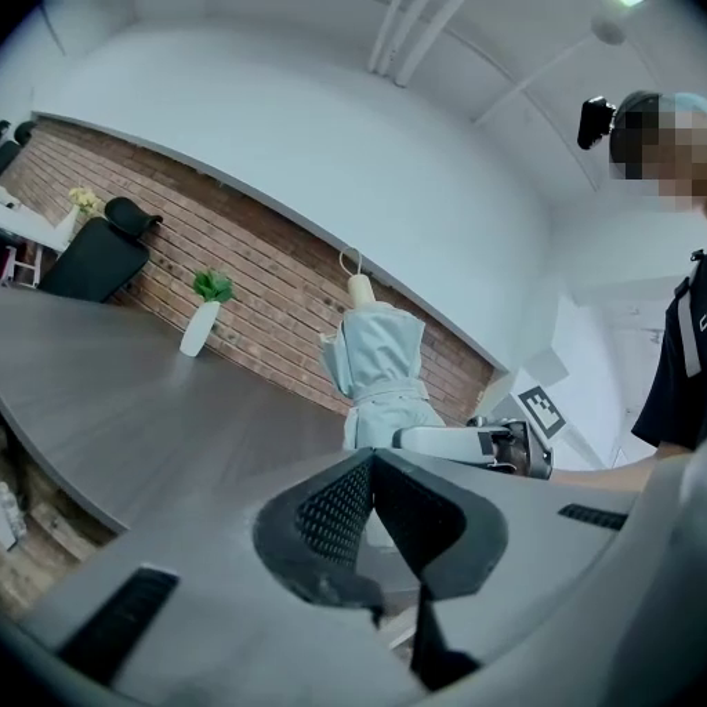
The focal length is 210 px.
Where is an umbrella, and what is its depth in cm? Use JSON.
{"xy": [379, 361], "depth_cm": 18.2}
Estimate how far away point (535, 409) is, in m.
0.167
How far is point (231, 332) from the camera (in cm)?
81.2
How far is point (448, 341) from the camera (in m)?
1.204
